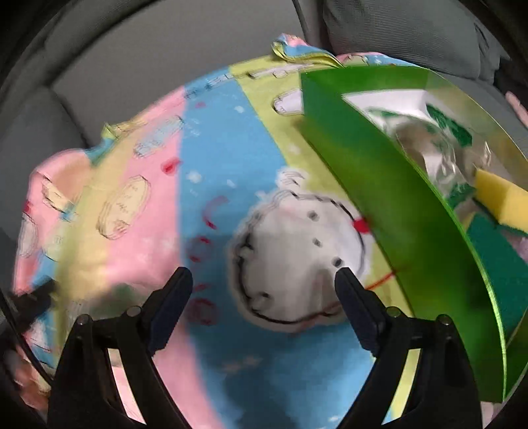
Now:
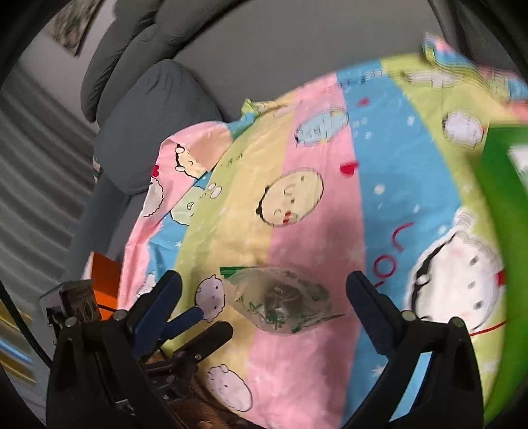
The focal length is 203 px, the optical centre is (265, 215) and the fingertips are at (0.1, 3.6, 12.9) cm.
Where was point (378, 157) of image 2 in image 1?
[201, 149]
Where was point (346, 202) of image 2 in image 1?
[166, 199]
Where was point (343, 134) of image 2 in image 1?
[173, 139]
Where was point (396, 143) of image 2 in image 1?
[222, 131]
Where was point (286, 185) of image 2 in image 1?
[120, 197]
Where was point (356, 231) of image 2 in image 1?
[173, 222]
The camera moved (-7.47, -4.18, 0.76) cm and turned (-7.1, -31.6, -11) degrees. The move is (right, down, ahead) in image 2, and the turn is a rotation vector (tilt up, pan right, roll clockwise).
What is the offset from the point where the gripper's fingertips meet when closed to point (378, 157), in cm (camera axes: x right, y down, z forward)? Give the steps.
Same point in image 1: (201, 149)
Lens distortion: too large to triangulate
Depth by eye ≈ 22.5 cm
Right of the camera ≈ 14.5 cm
Down from the camera ≈ -7.5 cm
From the fingertips = (right, down, depth) − fingertips = (14.5, -7.5, 22.5) − (0.1, 3.6, 12.9) = (14.4, -11.1, 9.6) cm
Between the fingers? no
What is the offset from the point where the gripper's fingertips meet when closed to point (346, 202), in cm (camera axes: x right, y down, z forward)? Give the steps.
Same point in image 1: (166, 199)
Lens distortion: too large to triangulate
Depth by eye ≈ 22.4 cm
Right of the camera ≈ 9.4 cm
Down from the camera ≈ -1.5 cm
From the fingertips = (right, down, depth) − fingertips = (9.4, -1.5, 22.4) − (0.1, 3.6, 12.9) = (9.3, -5.1, 9.5) cm
Between the fingers? no
